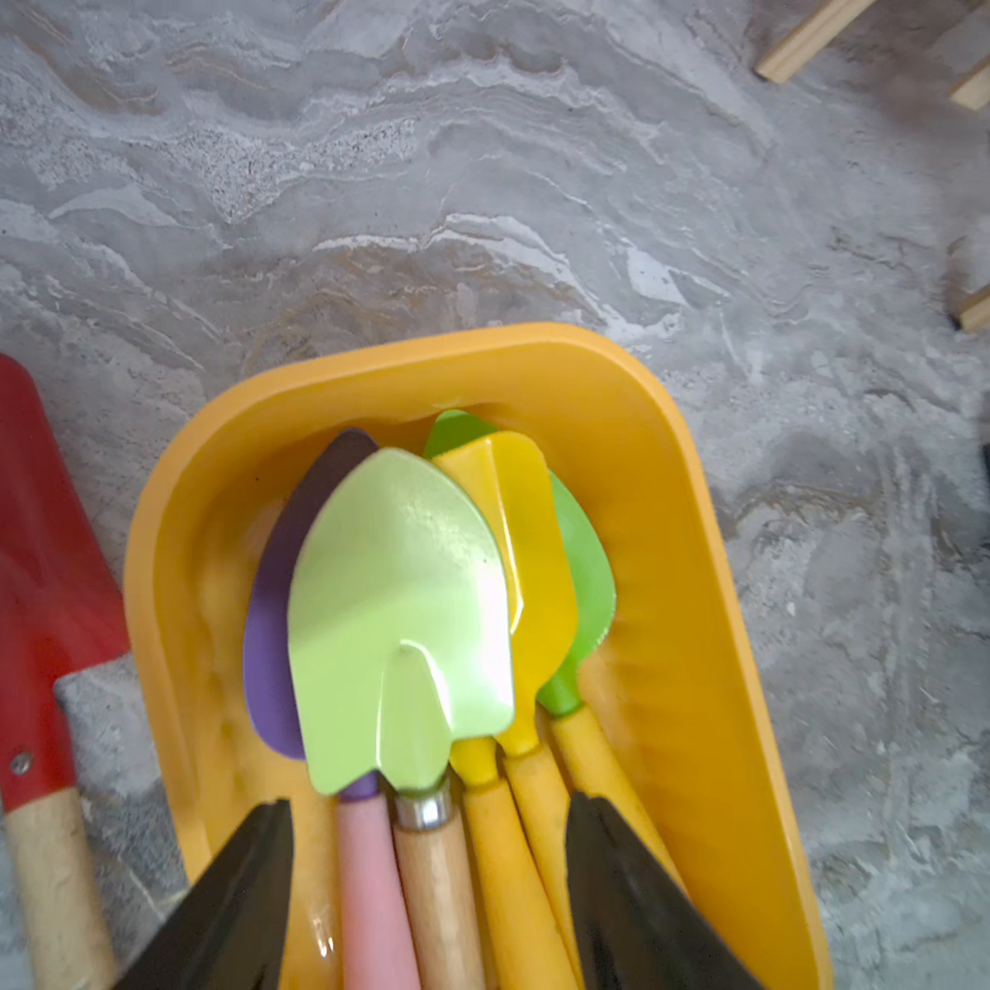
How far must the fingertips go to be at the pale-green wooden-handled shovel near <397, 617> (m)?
I'd put it at 0.069 m.
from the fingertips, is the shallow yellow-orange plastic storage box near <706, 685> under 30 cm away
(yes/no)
yes
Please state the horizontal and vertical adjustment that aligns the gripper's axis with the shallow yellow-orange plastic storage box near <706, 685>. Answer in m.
It's 0.094 m right and 0.047 m down in the gripper's frame.
